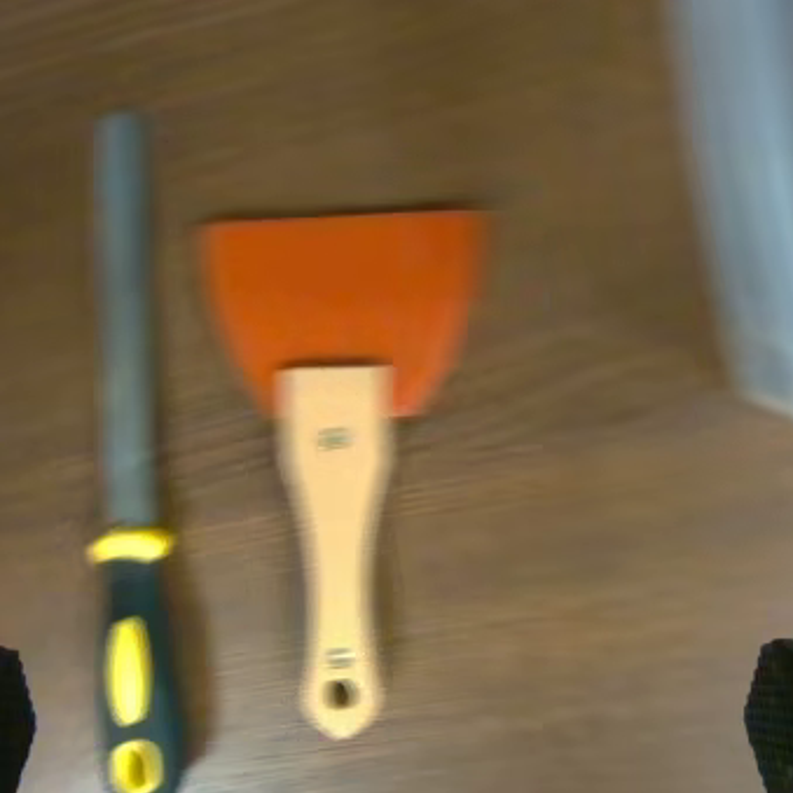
**A person facing the same way as the camera: which side of the orange scraper is the black-yellow handle @ x=141, y=707 on for them, left or right?**
left

**Which direction should a lid resting on the orange scraper be shifted in the image to cover the black-yellow handle @ x=141, y=707 instead, left or right?**
left

